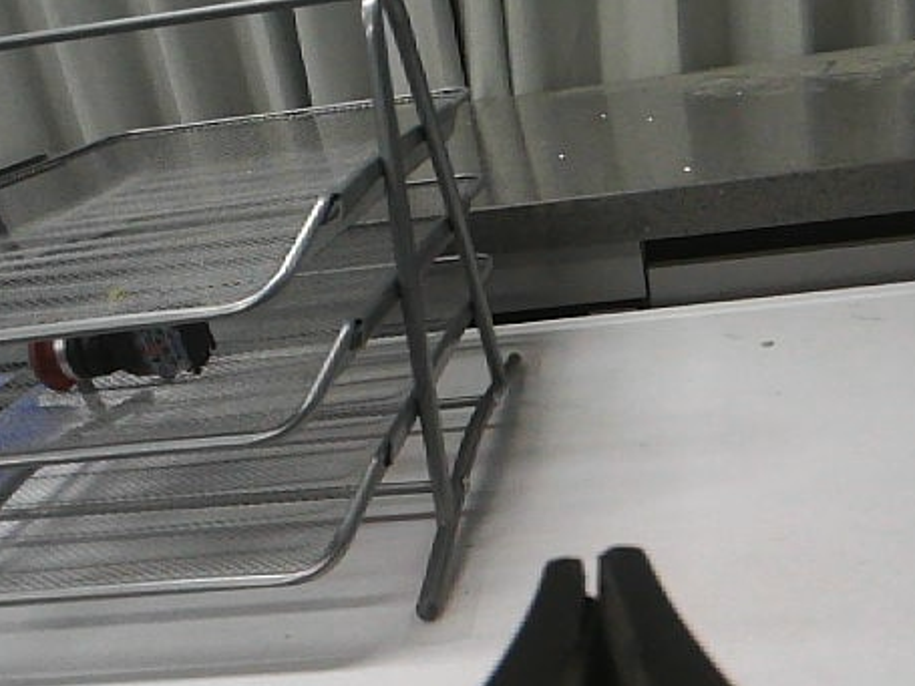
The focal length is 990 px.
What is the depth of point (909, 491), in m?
0.491
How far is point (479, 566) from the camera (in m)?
0.483
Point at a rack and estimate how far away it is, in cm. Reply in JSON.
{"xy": [252, 304], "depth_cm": 38.3}
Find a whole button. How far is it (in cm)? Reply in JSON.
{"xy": [125, 355], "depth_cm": 47.9}
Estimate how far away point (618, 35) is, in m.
1.273
